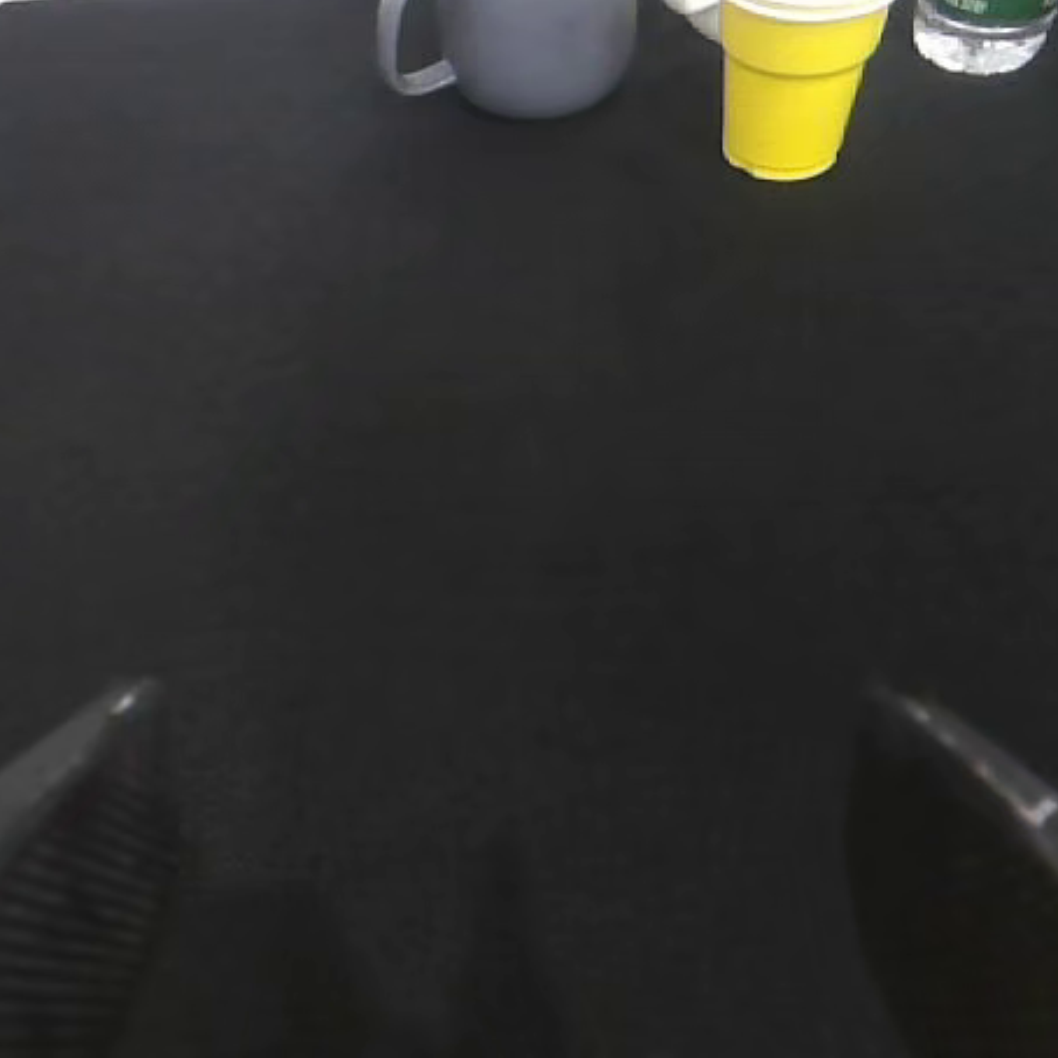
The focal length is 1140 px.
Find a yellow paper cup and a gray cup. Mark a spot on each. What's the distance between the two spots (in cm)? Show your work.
Yellow paper cup: pixel (802, 59), depth ≈ 42.4 cm
Gray cup: pixel (525, 22), depth ≈ 45.8 cm
Difference in the image plane ≈ 10.4 cm
Depth difference = 45.8 − 42.4 = 3.4 cm
Total distance = √(difference in the image plane² + depth difference²) = √(10.4² + 3.4²) = 10.9 cm
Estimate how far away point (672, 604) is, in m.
0.330
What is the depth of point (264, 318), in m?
0.426
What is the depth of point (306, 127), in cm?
51.4
